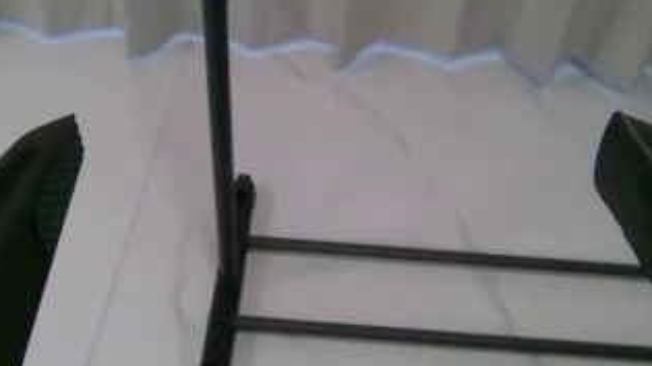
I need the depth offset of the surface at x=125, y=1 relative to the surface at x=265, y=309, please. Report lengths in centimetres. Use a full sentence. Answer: Relative to the camera, the surface at x=125, y=1 is deeper than the surface at x=265, y=309 by 32.0 centimeters.
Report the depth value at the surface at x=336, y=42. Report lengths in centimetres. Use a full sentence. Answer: As far as I can tell, the surface at x=336, y=42 is 131.5 centimeters from the camera.
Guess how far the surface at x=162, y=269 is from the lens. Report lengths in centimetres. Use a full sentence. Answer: From the lens, the surface at x=162, y=269 is about 97.1 centimeters away.
